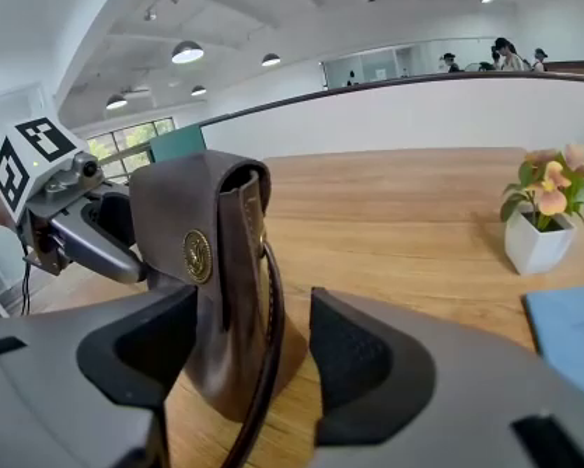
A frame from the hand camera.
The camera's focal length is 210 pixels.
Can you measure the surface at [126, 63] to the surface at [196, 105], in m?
About 3.025 meters.

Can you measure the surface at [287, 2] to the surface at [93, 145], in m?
About 6.719 meters.

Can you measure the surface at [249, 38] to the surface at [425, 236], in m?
About 7.506 meters.

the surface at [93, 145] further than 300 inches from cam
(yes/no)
no

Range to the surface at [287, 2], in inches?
130.0 inches, roughly.

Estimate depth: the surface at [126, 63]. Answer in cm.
The surface at [126, 63] sits about 319.1 centimeters away.

